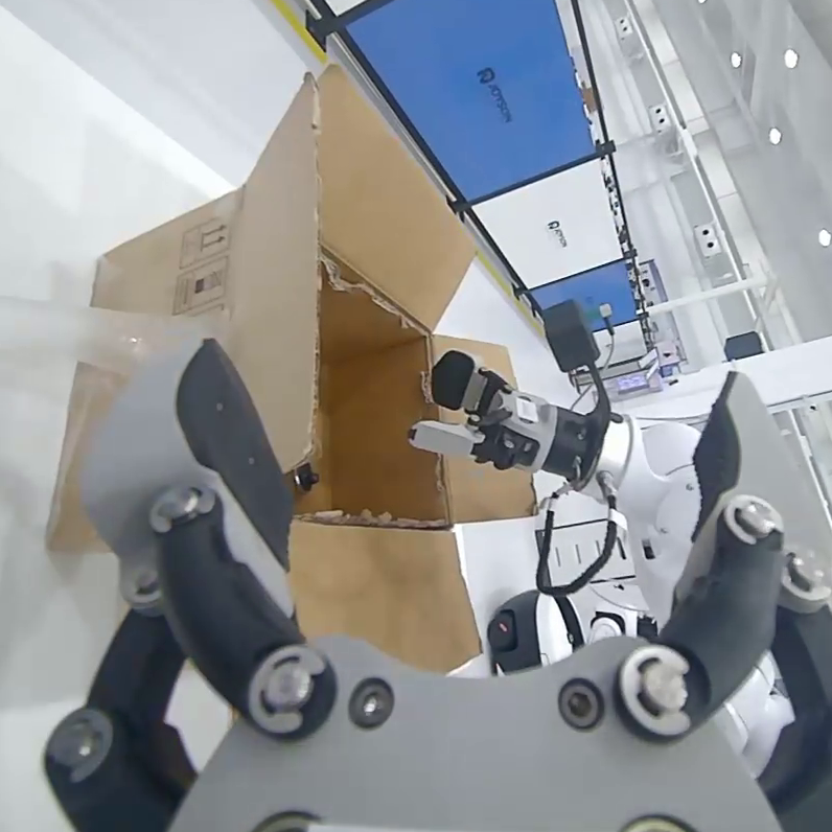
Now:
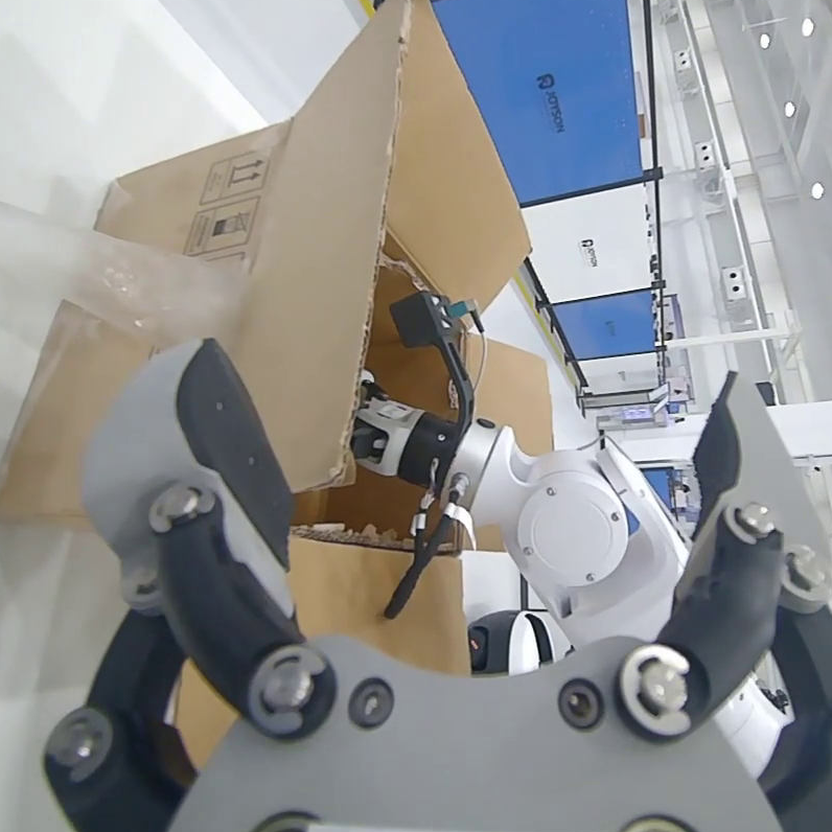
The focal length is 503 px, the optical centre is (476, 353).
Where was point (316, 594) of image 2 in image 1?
[324, 567]
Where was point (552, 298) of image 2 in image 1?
[529, 284]
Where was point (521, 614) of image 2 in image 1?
[542, 593]
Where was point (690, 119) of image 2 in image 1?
[640, 84]
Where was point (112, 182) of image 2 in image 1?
[100, 258]
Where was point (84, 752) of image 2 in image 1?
on the gripper
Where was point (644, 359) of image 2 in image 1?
[629, 328]
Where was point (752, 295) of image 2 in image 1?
[726, 248]
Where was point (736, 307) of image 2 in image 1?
[713, 263]
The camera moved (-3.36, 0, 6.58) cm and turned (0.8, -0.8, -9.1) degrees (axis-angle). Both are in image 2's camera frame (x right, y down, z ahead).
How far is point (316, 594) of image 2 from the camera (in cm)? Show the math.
Same point in image 1: (324, 567)
Lens distortion: small
With the camera's turn undone = (324, 567) rotated by (-0.8, 0.8, 9.1) degrees = (298, 548)
Disparity in y = 548 - 594 = -46 px
Pixels from centre = 548 - 353 = 195 px
Depth = (focal length * move down - pixels from centre * move ahead) / disparity = (503 * 0 - 195 * 6.58) / (-46) = (0 - 1283.1) / (-46) = -1283.1 / (-46) = 27.9 cm
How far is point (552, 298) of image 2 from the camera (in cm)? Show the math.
Same point in image 1: (529, 284)
Lens distortion: small
With the camera's turn undone = (529, 284) rotated by (-0.8, 0.8, 9.1) degrees = (546, 301)
Disparity in x = 546 - 552 = -6 px, too small to triangulate
Depth by eye ≈ 412.3 cm
